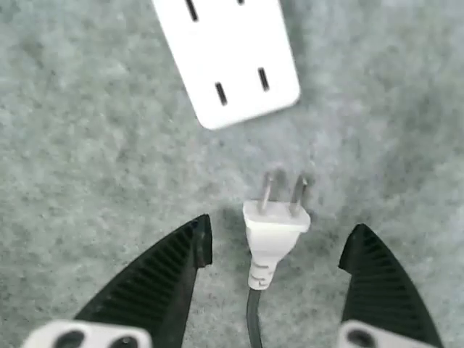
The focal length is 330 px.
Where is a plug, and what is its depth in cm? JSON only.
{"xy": [276, 224], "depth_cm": 11.3}
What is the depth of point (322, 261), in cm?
13.9
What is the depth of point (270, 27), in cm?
8.2
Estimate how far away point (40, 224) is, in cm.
13.4
